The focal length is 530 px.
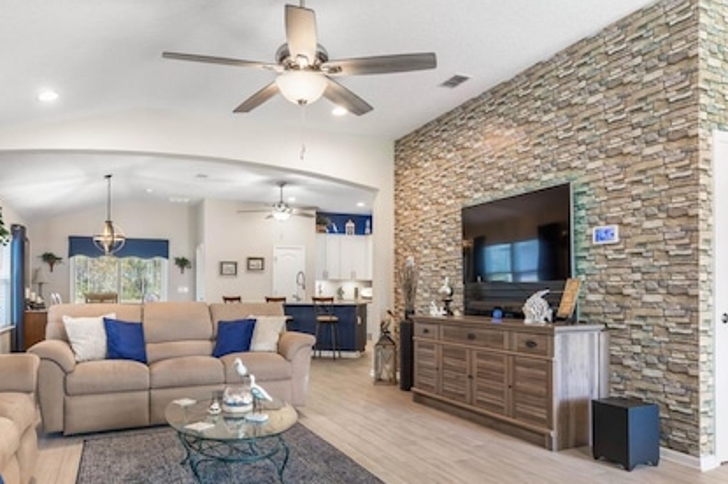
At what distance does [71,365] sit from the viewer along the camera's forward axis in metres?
4.05

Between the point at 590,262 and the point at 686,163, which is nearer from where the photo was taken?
the point at 686,163

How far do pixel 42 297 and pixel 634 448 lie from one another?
36.2 ft

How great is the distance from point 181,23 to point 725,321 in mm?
4183

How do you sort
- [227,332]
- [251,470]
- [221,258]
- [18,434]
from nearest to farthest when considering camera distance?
[18,434] → [251,470] → [227,332] → [221,258]

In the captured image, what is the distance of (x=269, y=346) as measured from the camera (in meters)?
5.08

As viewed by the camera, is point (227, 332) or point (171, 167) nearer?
point (227, 332)

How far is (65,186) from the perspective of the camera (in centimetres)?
860

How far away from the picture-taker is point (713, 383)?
350cm

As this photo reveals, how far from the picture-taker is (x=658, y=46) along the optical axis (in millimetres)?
3841

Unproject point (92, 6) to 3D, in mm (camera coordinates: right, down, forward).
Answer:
(-1682, -1445, 3328)

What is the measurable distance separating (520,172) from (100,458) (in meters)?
4.15

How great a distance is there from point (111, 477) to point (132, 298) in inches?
366

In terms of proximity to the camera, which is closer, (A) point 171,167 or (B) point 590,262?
(B) point 590,262

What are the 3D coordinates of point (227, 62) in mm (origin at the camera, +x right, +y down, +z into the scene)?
(-811, -1049, 3188)

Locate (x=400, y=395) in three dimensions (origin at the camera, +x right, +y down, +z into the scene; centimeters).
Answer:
(40, 169, 575)

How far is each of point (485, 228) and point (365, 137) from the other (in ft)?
7.69

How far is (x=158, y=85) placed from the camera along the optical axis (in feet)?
16.3

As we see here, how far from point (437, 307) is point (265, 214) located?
20.0 feet

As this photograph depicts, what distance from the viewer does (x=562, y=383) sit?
3.81 meters

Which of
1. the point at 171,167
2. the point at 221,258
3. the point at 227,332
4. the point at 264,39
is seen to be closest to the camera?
the point at 264,39

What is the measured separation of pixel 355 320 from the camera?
8964 millimetres

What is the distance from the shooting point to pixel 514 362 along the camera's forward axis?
4149 millimetres
